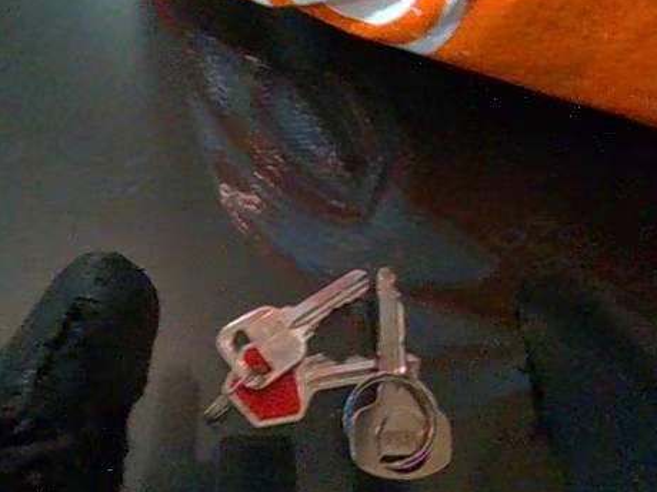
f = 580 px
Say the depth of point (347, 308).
16.4 centimetres or so.

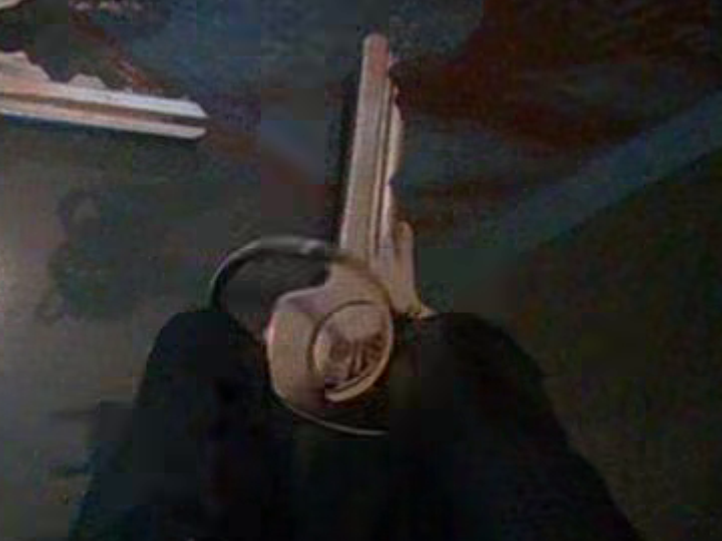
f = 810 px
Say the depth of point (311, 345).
9.6 centimetres or so.

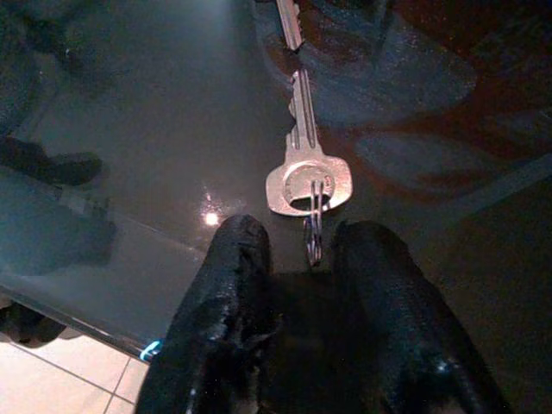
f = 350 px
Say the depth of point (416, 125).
12.4 centimetres or so.

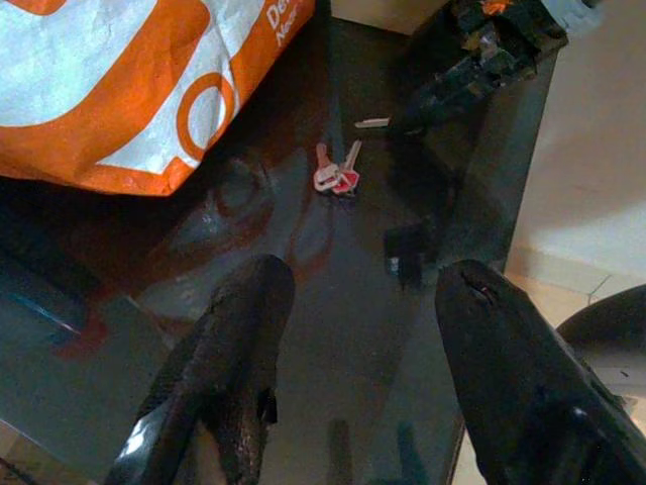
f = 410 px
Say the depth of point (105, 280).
25.5 centimetres or so.

